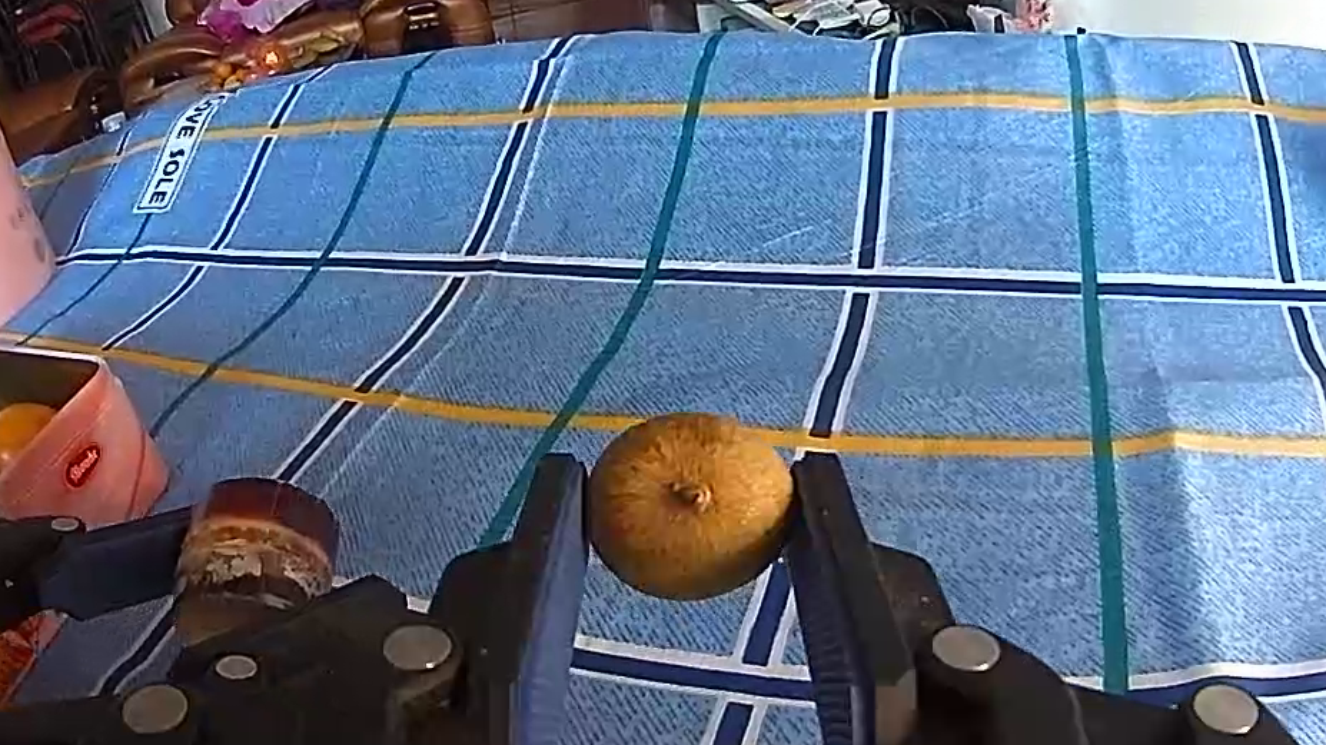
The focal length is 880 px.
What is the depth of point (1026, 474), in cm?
21.1
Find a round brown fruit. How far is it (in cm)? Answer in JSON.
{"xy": [688, 496], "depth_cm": 10.6}
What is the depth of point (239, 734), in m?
0.067
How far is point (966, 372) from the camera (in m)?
0.251
